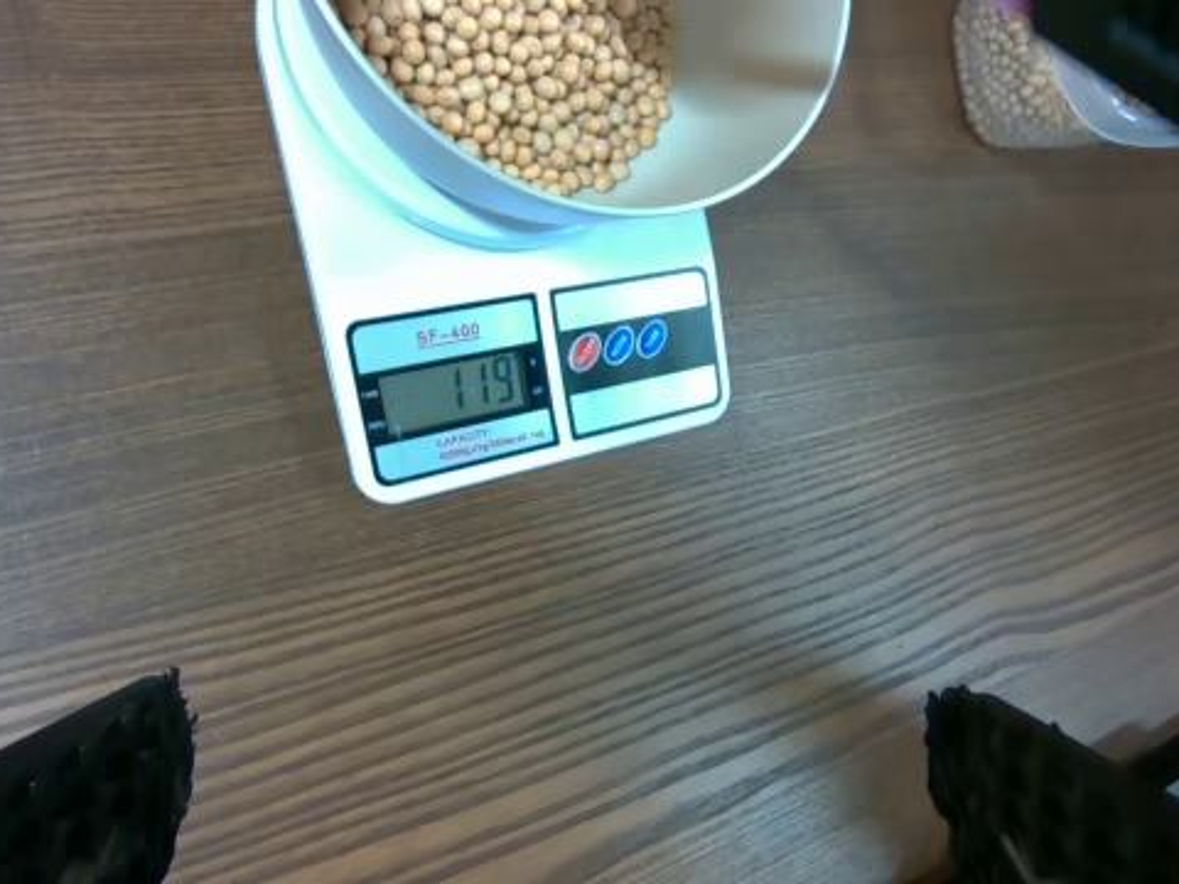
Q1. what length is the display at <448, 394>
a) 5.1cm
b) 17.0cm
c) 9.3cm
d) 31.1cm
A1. a)

